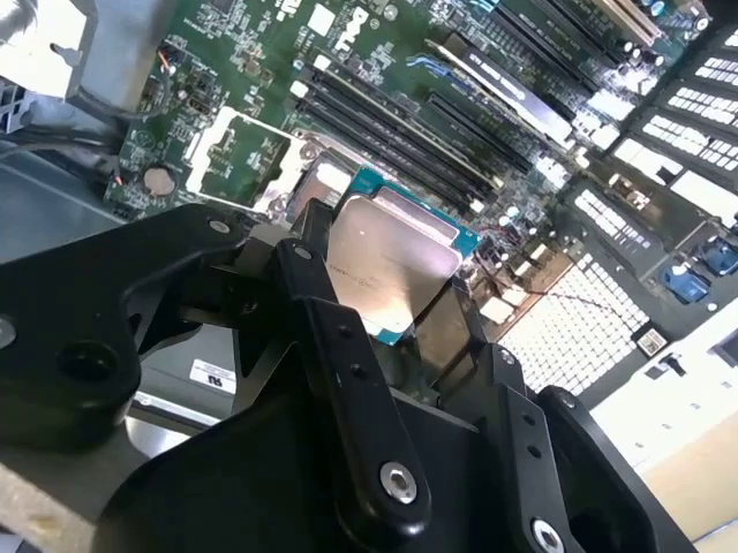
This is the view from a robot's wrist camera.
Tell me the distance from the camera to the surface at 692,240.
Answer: 24.0cm
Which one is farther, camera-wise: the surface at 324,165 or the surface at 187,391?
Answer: the surface at 324,165
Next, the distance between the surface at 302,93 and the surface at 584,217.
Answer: 20.5cm
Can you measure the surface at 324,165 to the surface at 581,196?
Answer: 18.5cm
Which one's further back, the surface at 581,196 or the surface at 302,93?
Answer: the surface at 581,196
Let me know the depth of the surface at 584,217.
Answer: 31.4cm
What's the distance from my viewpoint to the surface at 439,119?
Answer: 30.4cm
